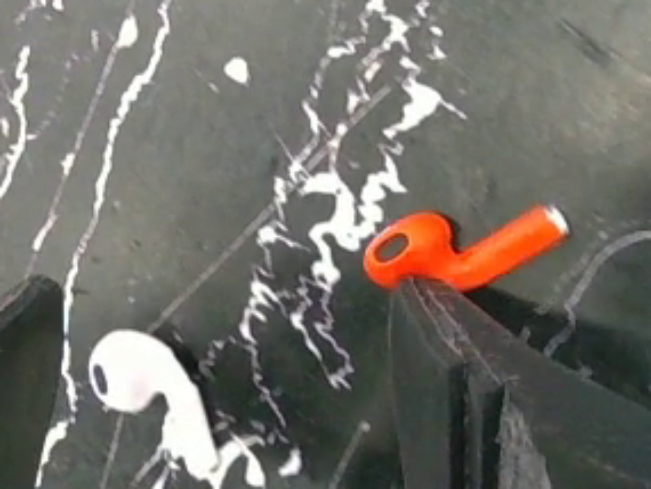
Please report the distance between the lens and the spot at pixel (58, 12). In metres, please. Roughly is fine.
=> 0.19 metres.
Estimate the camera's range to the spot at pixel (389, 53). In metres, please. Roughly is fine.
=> 0.16 metres.
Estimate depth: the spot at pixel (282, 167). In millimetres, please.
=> 169 millimetres.
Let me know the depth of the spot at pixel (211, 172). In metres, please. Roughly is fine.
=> 0.17 metres.
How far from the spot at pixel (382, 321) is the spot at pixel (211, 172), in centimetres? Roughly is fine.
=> 4 centimetres.
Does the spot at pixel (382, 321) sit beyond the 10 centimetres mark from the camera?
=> Yes.
